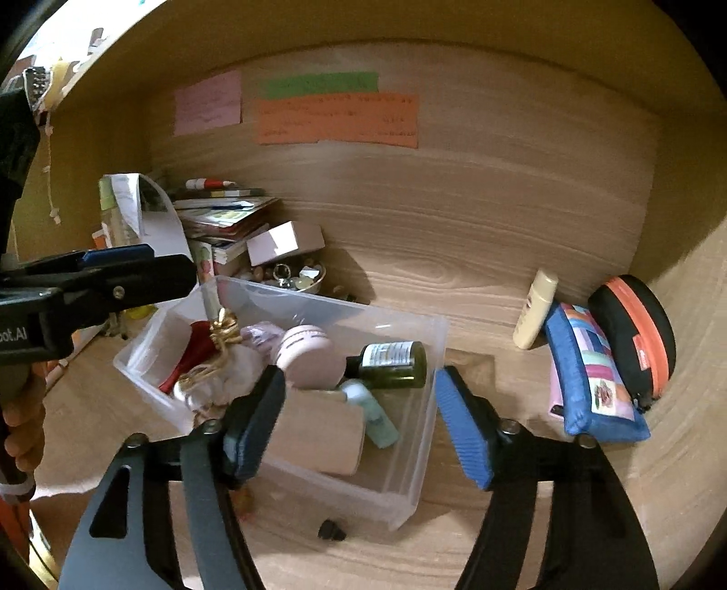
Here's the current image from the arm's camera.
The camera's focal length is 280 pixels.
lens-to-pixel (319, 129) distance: 11.5 inches.
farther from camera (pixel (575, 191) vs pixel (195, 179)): Pixel (195, 179).
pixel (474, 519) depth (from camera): 5.9 inches.
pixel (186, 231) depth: 11.2 inches.
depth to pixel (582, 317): 9.8 inches.
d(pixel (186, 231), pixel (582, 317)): 18.8 inches.
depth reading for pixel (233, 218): 11.0 inches.
